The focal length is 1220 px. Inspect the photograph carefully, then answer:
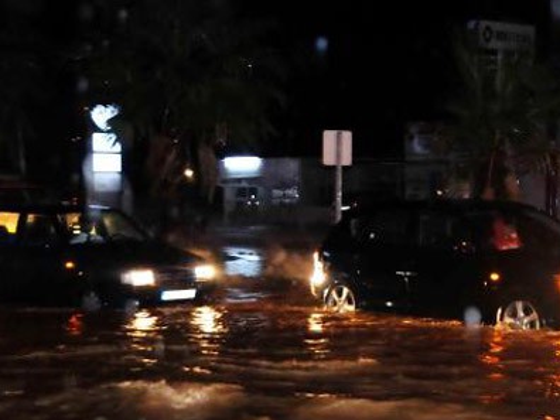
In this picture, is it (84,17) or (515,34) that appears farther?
(84,17)

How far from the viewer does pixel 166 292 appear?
14.9 meters

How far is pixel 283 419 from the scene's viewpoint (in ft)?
27.6

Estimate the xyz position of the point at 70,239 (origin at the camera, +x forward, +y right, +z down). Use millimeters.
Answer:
(15406, -2632, 372)

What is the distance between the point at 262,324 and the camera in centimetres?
1378

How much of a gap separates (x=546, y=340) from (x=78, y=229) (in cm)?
651

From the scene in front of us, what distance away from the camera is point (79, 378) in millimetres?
10154

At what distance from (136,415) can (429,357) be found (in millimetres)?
3496

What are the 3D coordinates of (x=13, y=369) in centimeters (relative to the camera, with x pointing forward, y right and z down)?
(1062, -230, 138)

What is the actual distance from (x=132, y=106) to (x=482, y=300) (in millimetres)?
11226

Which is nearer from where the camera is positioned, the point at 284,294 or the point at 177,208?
the point at 284,294

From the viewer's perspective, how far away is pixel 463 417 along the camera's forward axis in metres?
8.35

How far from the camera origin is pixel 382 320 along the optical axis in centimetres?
1384

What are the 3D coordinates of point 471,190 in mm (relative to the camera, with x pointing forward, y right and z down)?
(21470, 3374, -349)

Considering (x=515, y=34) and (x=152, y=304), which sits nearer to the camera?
(x=152, y=304)

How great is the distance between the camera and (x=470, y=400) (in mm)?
8999

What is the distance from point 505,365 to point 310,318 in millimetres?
3937

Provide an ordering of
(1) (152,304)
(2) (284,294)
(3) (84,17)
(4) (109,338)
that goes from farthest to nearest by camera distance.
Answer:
(3) (84,17), (2) (284,294), (1) (152,304), (4) (109,338)

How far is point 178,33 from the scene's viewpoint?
22678 mm

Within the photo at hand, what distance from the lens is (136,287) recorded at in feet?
48.2

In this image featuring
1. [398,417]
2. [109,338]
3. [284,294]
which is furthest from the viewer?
[284,294]

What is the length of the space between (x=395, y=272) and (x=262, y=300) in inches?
134

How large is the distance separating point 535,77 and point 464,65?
124 centimetres
